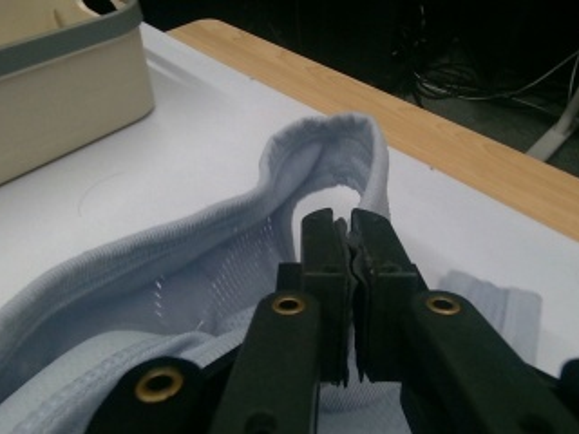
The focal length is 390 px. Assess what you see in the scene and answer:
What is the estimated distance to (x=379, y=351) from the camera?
0.08 m

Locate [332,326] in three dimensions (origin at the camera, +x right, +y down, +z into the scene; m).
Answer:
(0.009, 0.022, 0.078)

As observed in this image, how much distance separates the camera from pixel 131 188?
11.35 inches

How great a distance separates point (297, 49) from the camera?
57.94 inches

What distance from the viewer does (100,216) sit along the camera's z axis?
0.27m

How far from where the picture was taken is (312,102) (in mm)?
397

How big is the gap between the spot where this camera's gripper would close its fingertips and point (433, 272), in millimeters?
146

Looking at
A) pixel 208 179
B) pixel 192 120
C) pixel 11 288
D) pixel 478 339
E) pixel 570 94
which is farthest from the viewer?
pixel 570 94

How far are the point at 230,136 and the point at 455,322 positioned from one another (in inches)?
11.34

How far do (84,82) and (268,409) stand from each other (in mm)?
302

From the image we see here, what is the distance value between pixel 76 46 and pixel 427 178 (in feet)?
0.86

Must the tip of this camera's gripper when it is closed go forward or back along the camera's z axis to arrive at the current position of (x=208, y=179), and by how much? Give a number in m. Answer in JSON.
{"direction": "forward", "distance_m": 0.181}

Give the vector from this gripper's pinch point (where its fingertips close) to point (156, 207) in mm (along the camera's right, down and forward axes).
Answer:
(-106, -13, 164)

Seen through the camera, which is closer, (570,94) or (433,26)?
(570,94)

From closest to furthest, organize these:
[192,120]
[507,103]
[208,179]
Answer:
1. [208,179]
2. [192,120]
3. [507,103]

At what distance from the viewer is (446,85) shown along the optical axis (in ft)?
5.39

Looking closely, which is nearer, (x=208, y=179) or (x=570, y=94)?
(x=208, y=179)

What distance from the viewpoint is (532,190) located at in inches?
12.23

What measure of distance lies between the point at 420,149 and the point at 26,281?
309mm

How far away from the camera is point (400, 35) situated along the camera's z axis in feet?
4.83

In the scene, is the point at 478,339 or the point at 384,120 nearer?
the point at 478,339

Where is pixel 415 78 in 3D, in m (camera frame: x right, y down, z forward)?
(0.537, -0.590, 1.648)

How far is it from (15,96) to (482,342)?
0.30 m

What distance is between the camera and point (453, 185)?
0.936 ft

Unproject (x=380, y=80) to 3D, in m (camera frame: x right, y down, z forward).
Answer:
(0.358, -0.534, 1.517)

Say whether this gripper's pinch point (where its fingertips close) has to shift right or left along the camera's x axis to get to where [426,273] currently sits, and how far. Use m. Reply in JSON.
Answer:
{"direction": "right", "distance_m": 0.068}

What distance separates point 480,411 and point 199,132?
0.32 m
